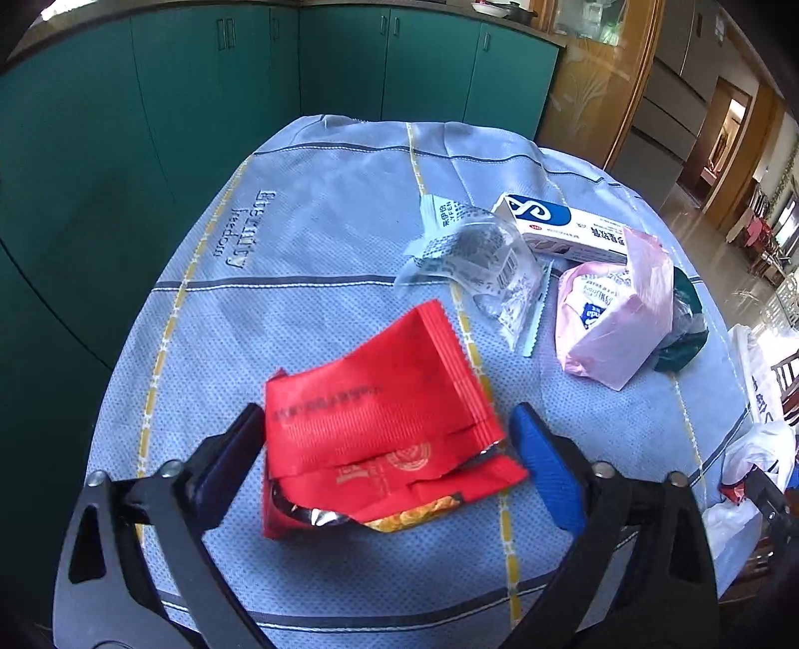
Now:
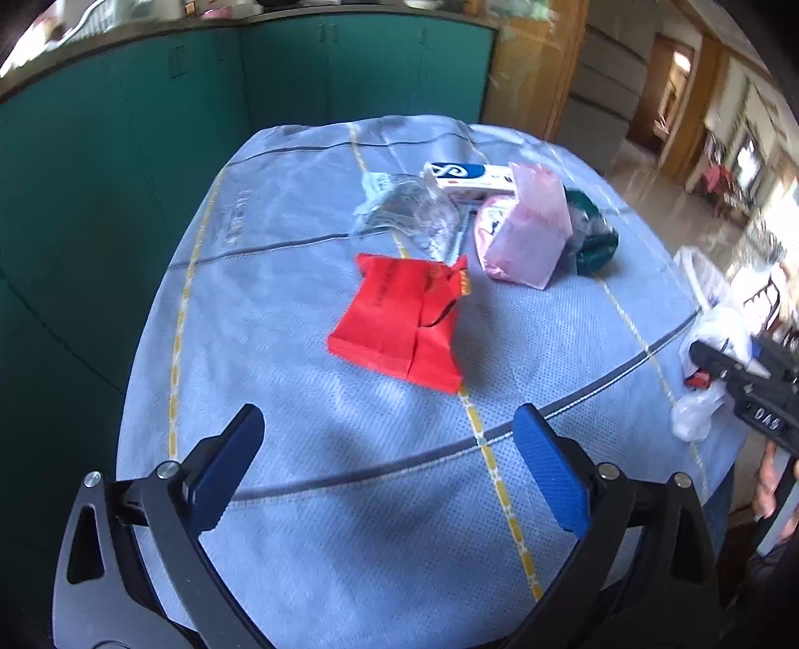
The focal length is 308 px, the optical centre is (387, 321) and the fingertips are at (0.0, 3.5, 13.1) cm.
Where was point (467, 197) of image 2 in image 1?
[547, 248]
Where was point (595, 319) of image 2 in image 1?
[663, 431]
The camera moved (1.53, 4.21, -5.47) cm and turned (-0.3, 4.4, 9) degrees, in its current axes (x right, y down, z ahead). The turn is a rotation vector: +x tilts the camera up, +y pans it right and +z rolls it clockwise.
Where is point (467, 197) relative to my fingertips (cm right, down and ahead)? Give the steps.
In image 1: (547, 248)
Lens distortion: too large to triangulate
Depth by eye ≈ 24.4 cm
Right of the camera ≈ 6.9 cm
Down from the camera ≈ -10.7 cm
Offset = (right, down, depth) - fingertips = (6.9, -10.7, 24.4) - (0.0, 3.5, 13.1) = (6.9, -14.2, 11.3) cm
Between the fingers? no
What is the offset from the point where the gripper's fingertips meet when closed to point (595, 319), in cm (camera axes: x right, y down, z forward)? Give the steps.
In image 1: (663, 431)
Lens distortion: too large to triangulate
Depth by eye ≈ 18.8 cm
Right of the camera ≈ 15.3 cm
Down from the camera ≈ -0.1 cm
Offset = (right, down, depth) - fingertips = (15.3, -0.1, 18.8) - (0.0, 3.5, 13.1) = (15.3, -3.6, 5.7) cm
Between the fingers? no
